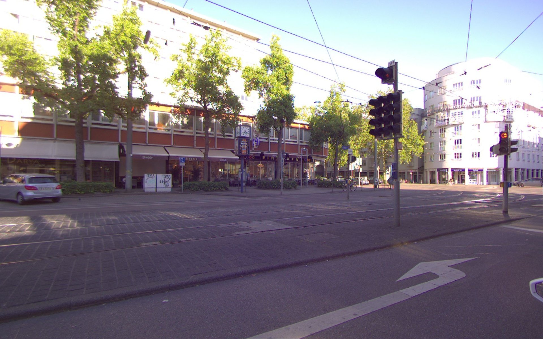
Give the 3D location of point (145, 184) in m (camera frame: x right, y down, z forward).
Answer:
(-10.13, 0.99, 22.07)

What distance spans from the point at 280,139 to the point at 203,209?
998 inches

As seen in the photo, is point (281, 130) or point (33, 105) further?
point (281, 130)

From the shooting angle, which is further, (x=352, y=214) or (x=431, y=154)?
(x=431, y=154)

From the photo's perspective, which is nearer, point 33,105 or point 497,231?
point 497,231

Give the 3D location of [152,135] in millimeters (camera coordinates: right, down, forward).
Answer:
(-11394, -3260, 26284)

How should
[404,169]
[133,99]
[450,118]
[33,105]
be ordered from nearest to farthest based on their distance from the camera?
[133,99] < [33,105] < [450,118] < [404,169]

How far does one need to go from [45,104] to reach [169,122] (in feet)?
30.9

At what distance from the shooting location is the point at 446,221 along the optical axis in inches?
316

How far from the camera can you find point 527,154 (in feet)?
205

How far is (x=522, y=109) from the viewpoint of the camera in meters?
60.8

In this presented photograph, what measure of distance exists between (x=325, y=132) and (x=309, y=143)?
87.9 inches

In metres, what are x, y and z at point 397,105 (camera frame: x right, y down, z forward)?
(3.16, -1.62, 7.13)

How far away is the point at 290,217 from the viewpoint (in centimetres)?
866

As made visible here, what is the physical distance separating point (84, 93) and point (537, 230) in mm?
24745

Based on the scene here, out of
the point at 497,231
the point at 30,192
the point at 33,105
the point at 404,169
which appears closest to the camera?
the point at 497,231

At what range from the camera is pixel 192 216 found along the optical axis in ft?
28.4

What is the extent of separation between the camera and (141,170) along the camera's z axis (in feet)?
90.0

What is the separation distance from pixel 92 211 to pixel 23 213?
2.52m

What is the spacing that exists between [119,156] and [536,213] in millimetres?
29301

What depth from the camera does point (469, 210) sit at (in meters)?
10.7

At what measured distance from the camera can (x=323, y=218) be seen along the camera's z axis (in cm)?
840

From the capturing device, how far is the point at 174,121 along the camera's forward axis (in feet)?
108
